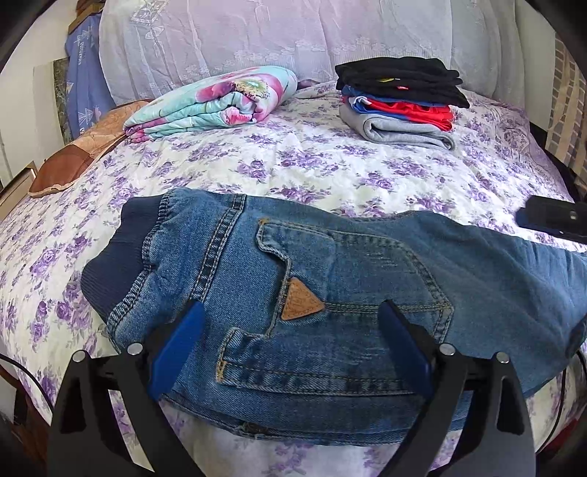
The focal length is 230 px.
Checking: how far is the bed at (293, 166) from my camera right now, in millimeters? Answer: 295
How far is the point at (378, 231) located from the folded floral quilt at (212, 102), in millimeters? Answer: 478
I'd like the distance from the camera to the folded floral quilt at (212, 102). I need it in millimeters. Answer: 422
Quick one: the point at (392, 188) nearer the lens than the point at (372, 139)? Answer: yes
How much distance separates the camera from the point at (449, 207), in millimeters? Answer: 215
